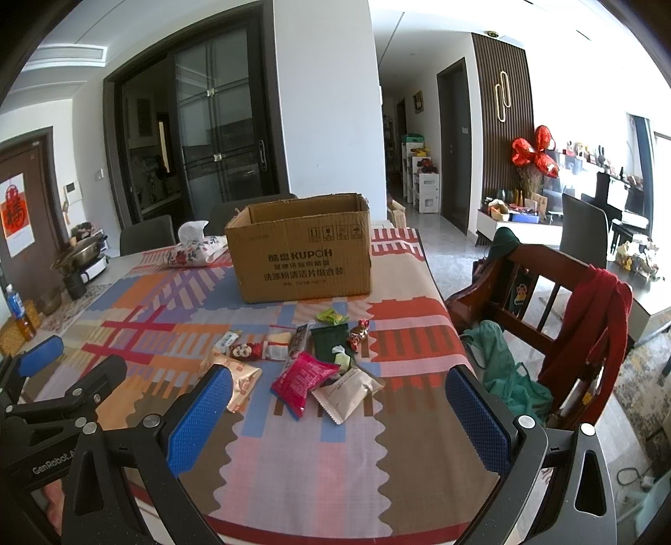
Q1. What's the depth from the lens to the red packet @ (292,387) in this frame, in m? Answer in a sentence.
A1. The z-distance from the camera to the red packet @ (292,387) is 0.259 meters.

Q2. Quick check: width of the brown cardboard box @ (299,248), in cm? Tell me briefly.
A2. For the brown cardboard box @ (299,248), the width is 22.5 centimeters.

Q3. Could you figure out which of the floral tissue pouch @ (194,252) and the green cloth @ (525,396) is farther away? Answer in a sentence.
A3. Of the floral tissue pouch @ (194,252) and the green cloth @ (525,396), the more distant from the viewpoint is the floral tissue pouch.

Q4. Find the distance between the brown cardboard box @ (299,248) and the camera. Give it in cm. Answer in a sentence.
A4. Seen from the camera, the brown cardboard box @ (299,248) lies at a depth of 39.4 centimeters.

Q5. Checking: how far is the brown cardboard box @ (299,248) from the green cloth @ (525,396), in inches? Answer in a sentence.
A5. The green cloth @ (525,396) lies at a distance from the brown cardboard box @ (299,248) of about 19.5 inches.

